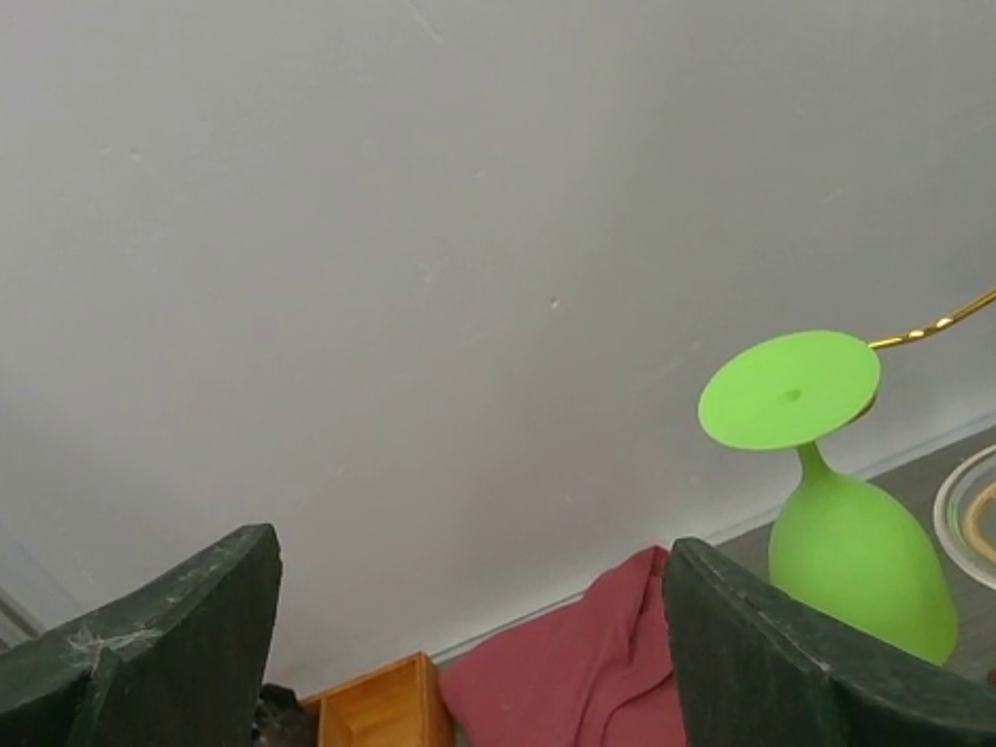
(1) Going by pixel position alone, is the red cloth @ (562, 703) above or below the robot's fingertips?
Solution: below
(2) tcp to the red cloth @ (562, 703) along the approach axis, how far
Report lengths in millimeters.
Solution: 146 millimeters
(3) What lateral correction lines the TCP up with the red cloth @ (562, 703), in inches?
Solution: right: 2.2 inches
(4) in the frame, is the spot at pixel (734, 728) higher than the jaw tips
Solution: no
